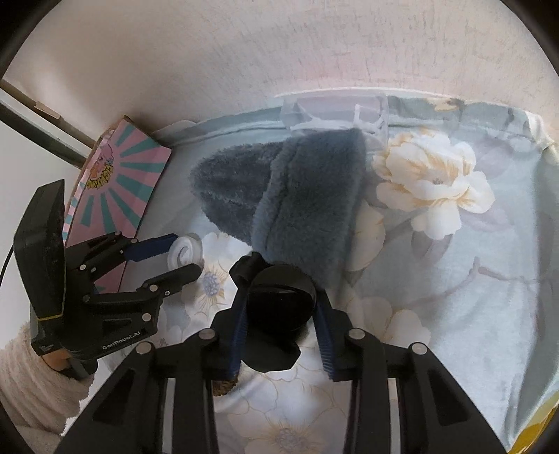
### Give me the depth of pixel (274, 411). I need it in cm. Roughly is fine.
Depth: 11 cm.

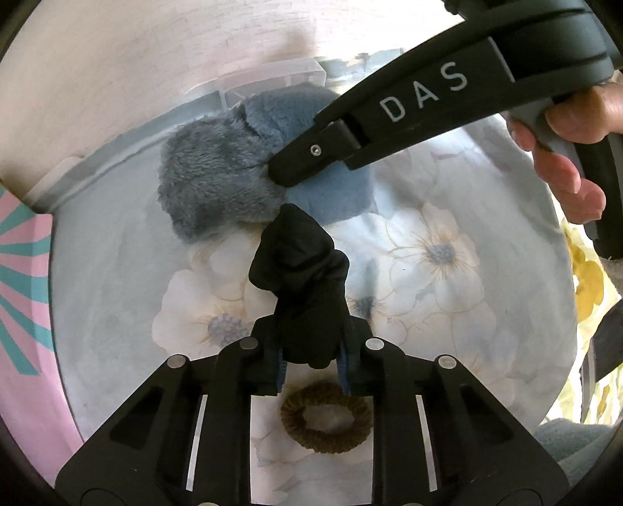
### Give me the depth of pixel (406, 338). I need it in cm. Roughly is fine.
Depth: 11 cm.

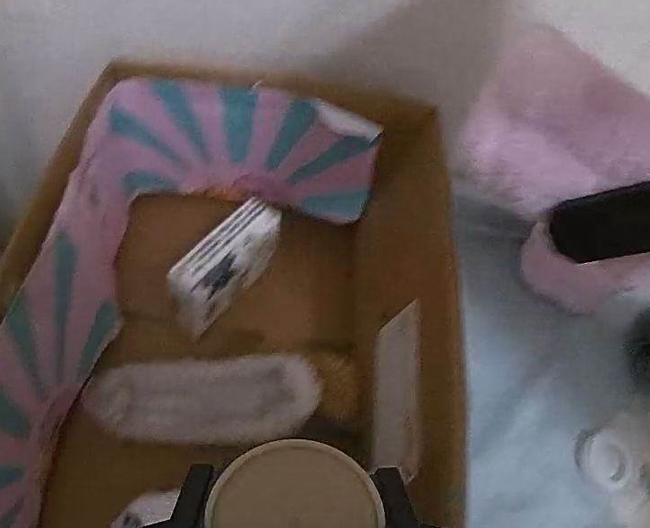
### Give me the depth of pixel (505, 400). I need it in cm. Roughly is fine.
Depth: 25 cm.

